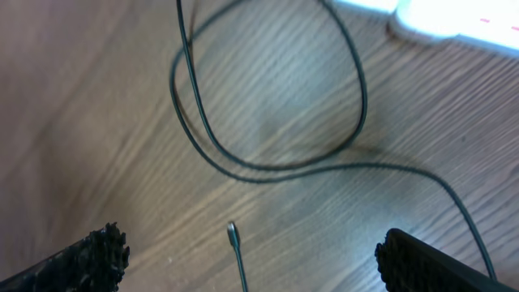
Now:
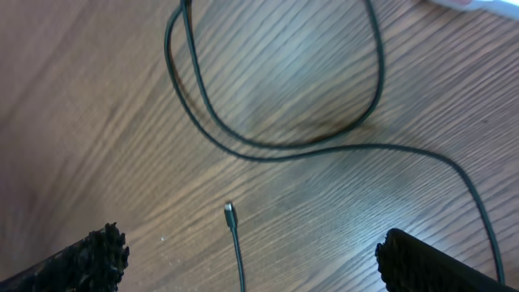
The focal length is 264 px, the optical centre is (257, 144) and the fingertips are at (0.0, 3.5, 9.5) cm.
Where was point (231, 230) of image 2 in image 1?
[234, 249]
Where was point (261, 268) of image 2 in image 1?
[264, 286]
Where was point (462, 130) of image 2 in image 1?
[443, 147]
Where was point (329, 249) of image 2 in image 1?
[328, 265]
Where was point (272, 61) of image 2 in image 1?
[266, 91]
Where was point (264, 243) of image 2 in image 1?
[266, 261]
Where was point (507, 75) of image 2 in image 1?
[478, 96]
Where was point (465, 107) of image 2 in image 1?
[443, 126]
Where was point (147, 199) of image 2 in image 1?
[156, 221]
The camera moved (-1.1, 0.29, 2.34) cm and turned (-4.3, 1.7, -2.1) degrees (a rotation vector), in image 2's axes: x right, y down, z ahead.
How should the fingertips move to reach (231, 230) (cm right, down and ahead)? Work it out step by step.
In image 1: (234, 249)
Lens distortion: small
With the camera's turn undone = (234, 249) rotated by (4.3, -1.7, 2.1) degrees = (223, 226)
Disparity in x = 223 − 231 = -8 px, too small to triangulate
Depth by eye ≈ 29.3 cm
Right of the camera = (x − centre x) × depth ÷ focal length = (231 − 257) × 29.3 ÷ 264 = -2.9 cm
Down from the camera = (y − centre y) × depth ÷ focal length = (230 − 144) × 29.3 ÷ 264 = 9.5 cm
Offset = (right, down, depth) − fingertips = (-2.9, 9.5, 29.3) − (0.0, 3.5, 9.5) = (-2.9, 6.0, 19.8) cm
Between the fingers? no
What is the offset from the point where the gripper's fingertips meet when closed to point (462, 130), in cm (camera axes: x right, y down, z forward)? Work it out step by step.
In image 1: (443, 147)
Lens distortion: small
With the camera's turn undone = (443, 147) rotated by (4.3, -1.7, 2.1) degrees = (432, 134)
Disparity in x = 432 − 462 = -30 px
Pixels from centre = 432 − 257 = 175 px
Depth = (focal length × move right − pixels from centre × move ahead) ÷ disparity = (264 × (-1.1) − 175 × 2.34) ÷ (-30) = (-290.4 − 409.5) ÷ (-30) = -699.9 ÷ (-30) = 23.3 cm
Right of the camera ≈ 18.4 cm
Down from the camera ≈ -1.3 cm
Offset = (right, down, depth) − fingertips = (18.4, -1.3, 23.3) − (0.0, 3.5, 9.5) = (18.4, -4.8, 13.8) cm
Between the fingers? no
